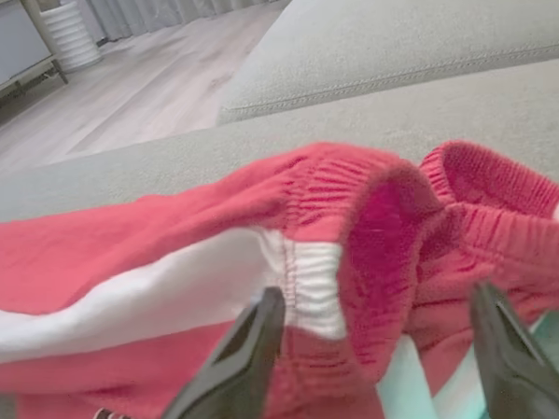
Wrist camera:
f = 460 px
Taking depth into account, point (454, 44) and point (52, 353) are 51.8 cm apart.
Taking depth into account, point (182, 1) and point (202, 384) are 404.7 cm apart.
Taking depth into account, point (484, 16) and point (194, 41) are 275.6 cm apart.
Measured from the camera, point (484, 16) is 54.7 cm away.
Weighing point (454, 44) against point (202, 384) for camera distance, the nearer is point (202, 384).
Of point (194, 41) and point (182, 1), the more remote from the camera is point (182, 1).
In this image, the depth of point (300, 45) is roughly 65.1 cm.
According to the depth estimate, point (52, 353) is 15.6 cm from the camera.
